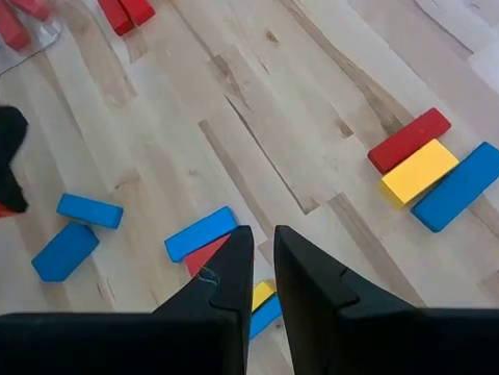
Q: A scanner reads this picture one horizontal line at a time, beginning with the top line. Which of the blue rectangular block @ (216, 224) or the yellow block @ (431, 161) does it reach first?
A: The yellow block.
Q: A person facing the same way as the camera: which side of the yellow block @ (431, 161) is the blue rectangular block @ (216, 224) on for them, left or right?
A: Left.
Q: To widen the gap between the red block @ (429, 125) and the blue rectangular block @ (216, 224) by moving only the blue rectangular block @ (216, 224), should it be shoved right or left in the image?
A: Left.
